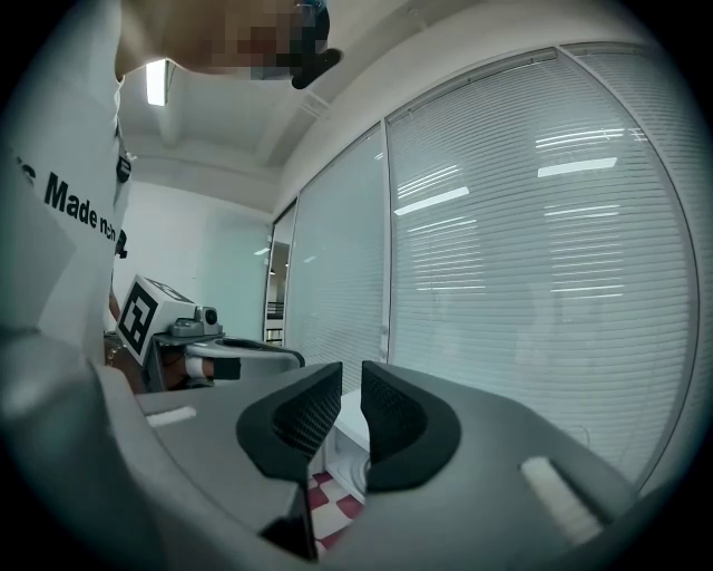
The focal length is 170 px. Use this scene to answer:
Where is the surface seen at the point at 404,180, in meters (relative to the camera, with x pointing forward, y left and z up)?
(0.738, -0.234, 0.515)

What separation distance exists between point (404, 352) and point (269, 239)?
2.661 meters

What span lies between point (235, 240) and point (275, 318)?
1.343 metres

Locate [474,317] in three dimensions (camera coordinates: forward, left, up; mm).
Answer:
(486, -384, -108)

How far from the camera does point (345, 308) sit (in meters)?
0.934

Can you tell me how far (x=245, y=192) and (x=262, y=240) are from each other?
0.867 meters

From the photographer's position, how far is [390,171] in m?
0.806

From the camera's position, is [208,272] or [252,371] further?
[208,272]

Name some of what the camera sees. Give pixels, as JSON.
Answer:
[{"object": "microwave", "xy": [348, 441]}]

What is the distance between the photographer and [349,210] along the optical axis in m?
1.012

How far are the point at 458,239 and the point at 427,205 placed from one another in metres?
0.209

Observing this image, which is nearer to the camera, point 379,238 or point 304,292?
point 379,238

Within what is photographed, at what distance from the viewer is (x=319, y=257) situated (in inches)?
47.76

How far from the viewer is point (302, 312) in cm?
131.7

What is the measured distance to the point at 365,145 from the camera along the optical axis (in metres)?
0.969

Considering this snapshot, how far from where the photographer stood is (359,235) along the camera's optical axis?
919 millimetres

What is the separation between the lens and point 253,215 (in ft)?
7.664

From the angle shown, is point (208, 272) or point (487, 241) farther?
point (208, 272)
